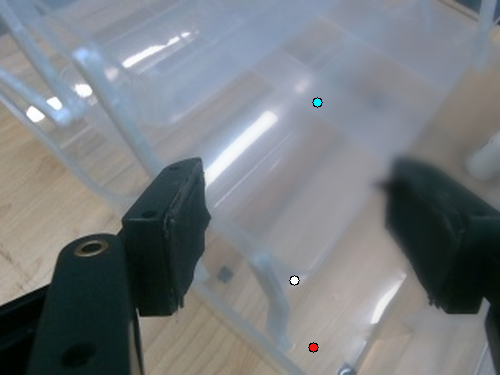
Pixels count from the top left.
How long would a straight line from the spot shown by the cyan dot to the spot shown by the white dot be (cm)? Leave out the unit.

20.3

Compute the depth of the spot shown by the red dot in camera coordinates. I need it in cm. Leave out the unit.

25.6

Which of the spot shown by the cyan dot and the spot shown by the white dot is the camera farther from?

spot shown by the cyan dot

